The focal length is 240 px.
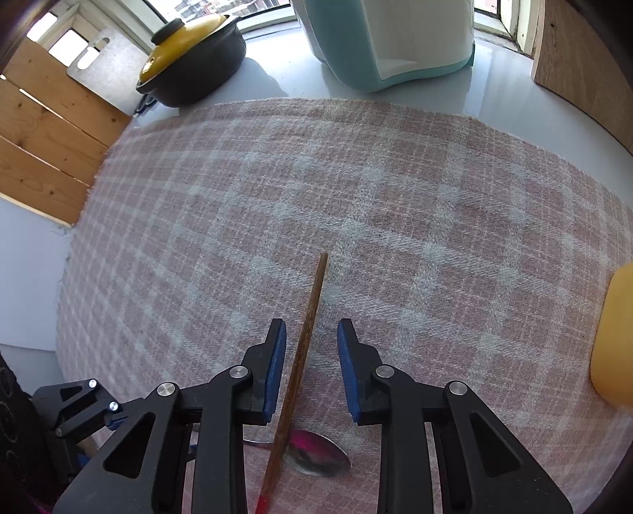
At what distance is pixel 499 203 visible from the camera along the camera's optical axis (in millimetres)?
112

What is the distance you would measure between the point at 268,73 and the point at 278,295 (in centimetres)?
25.0

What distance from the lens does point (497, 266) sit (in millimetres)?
107

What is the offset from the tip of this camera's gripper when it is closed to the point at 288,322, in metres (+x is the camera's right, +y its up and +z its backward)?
(-0.015, 0.002, -0.009)

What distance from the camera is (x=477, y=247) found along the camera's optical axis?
0.114 meters

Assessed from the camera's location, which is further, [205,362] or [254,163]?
[254,163]

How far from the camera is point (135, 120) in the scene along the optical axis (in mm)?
336

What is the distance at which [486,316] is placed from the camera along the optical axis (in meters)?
0.104

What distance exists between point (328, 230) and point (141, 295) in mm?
184

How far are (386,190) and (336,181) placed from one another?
0.033 metres

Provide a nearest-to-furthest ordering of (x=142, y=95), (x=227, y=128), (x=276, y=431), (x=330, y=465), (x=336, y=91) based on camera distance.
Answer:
(x=330, y=465), (x=276, y=431), (x=336, y=91), (x=227, y=128), (x=142, y=95)

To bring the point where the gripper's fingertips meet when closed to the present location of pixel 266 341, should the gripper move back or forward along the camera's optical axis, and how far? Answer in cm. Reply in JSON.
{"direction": "back", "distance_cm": 3.0}

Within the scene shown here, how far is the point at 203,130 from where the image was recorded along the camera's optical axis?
8.41 inches

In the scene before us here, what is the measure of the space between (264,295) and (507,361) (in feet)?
0.496

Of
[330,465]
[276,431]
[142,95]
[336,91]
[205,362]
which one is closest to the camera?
[330,465]

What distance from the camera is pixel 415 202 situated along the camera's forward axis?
0.130 metres

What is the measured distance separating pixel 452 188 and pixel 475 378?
11.0 cm

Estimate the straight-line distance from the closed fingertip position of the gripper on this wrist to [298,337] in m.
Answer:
0.012

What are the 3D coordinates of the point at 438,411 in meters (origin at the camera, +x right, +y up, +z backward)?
(0.042, -0.050, -0.062)

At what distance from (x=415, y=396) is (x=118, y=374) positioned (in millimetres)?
283

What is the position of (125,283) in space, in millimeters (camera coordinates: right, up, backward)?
(-199, -21, -203)

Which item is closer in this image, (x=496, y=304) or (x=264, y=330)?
(x=496, y=304)

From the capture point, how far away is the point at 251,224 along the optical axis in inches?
6.41

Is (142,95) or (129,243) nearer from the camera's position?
(129,243)

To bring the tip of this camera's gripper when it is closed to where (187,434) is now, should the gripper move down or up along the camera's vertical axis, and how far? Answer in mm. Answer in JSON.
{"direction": "down", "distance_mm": 23}

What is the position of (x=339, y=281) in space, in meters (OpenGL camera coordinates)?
(0.015, -0.010, -0.135)

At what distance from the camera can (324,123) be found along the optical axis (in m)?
0.164
